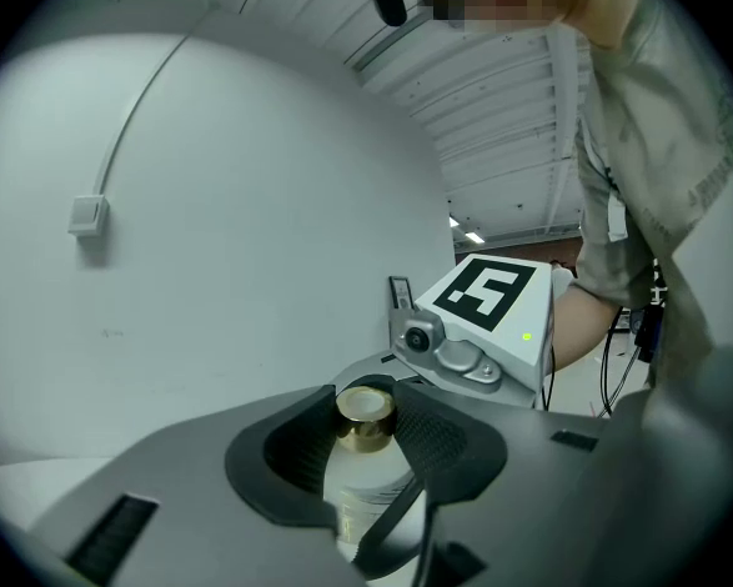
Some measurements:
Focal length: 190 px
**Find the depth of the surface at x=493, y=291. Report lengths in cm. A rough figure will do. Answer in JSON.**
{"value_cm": 10}

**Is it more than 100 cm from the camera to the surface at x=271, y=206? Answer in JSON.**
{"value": false}

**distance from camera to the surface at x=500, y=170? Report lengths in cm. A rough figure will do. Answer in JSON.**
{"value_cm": 200}

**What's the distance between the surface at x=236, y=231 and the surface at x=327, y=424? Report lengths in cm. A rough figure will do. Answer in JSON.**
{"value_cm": 54}

